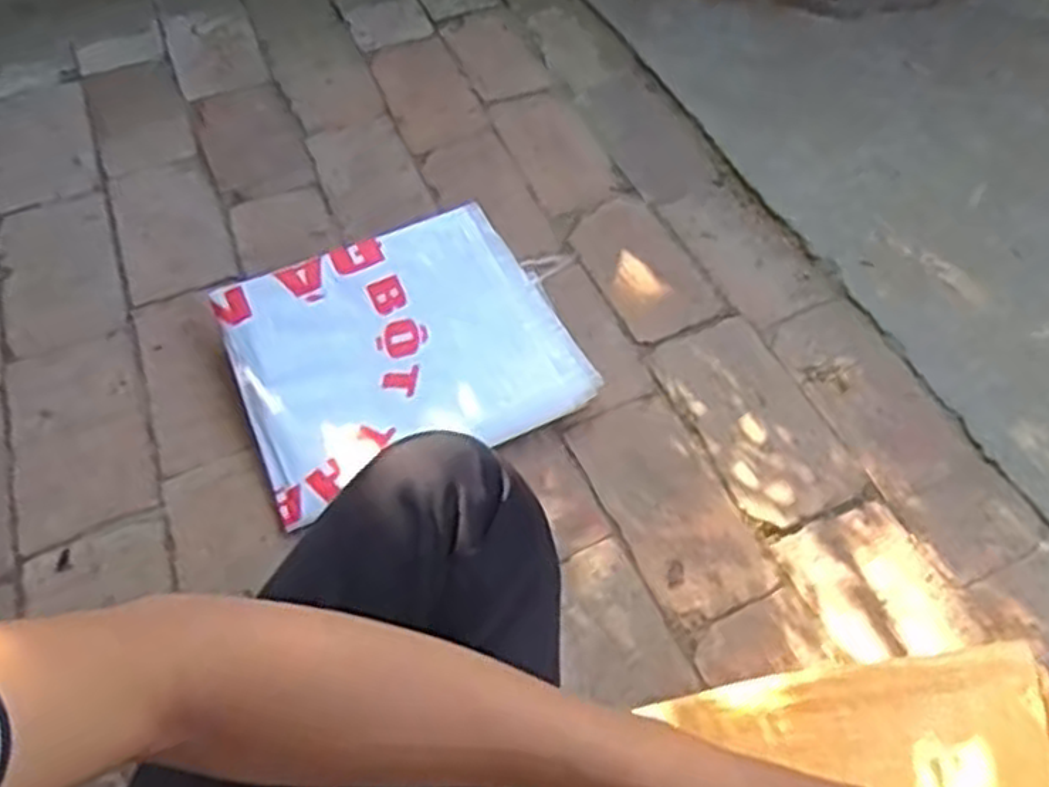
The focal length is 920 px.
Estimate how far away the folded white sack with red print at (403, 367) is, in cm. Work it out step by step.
Opposite edges: (245, 415), (543, 289)
Physical span ≈ 28.2 cm
Span in the image = √((543 - 245)² + (415 - 289)²) = 324 px
Depth = focal length × physical span / span in the image = 920 × 28.2 / 324 = 80.1 cm
